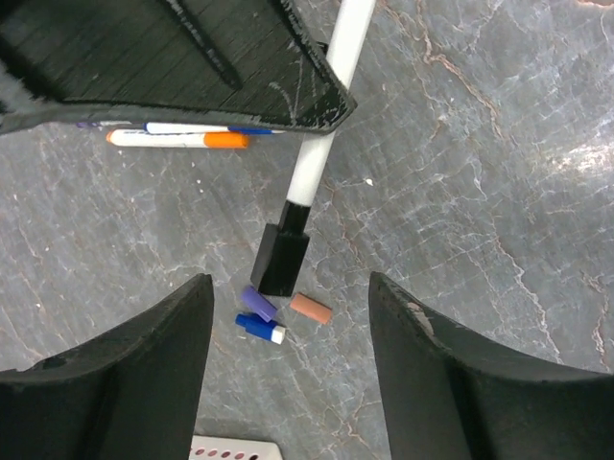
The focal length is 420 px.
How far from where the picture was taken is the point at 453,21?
0.23 m

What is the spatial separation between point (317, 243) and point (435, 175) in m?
0.09

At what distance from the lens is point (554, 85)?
221 mm

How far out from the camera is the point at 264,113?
112 mm

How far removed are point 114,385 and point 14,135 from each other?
409 millimetres

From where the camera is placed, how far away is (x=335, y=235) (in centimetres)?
29.1

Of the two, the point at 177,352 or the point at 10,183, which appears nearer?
the point at 177,352

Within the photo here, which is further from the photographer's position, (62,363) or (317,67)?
(317,67)

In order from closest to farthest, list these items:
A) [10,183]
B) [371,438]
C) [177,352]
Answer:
[177,352]
[371,438]
[10,183]

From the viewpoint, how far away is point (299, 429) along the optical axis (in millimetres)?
361

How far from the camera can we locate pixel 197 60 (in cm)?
9.7

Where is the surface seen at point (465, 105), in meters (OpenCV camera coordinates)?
(0.090, -0.071, 0.238)

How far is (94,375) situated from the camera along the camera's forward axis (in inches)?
2.52

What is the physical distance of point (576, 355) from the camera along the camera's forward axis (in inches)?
10.22

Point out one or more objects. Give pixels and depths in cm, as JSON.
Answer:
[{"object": "orange cap", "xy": [226, 140], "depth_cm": 28.7}]

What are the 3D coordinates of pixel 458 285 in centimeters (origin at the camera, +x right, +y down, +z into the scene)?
(9.8, 3.6, 27.2)

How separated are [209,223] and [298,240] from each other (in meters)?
0.20

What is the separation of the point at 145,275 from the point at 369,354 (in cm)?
20.8
